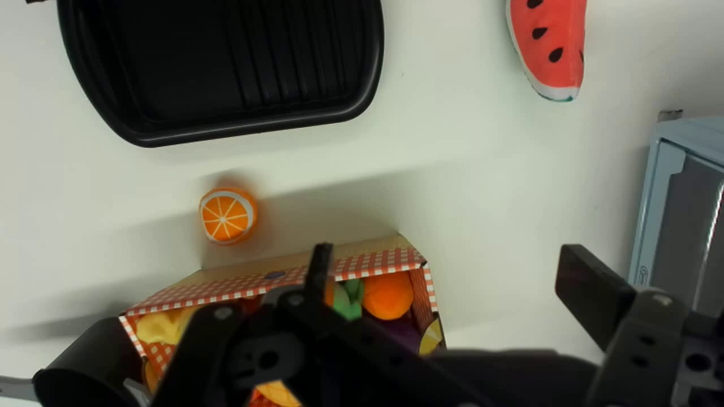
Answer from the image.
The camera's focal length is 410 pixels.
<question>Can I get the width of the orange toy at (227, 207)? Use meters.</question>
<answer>0.051 m</answer>
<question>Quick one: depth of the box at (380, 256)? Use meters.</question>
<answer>0.353 m</answer>
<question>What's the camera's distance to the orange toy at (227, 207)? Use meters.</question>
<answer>0.375 m</answer>
